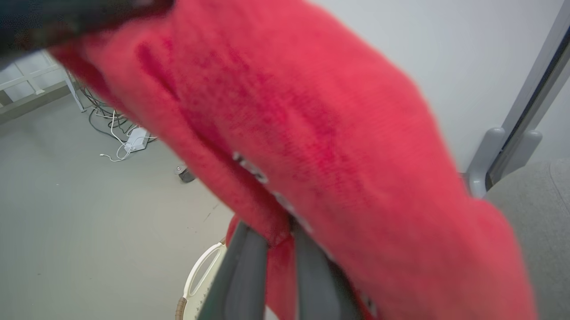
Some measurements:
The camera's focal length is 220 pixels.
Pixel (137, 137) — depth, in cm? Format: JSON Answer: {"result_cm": 114.2}
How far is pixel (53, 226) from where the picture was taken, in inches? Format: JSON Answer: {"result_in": 30.2}
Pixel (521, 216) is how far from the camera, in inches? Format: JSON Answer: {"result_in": 11.3}
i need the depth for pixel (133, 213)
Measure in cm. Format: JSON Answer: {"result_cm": 77.0}
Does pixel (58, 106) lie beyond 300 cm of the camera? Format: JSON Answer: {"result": false}
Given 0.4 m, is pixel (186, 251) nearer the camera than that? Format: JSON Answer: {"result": false}
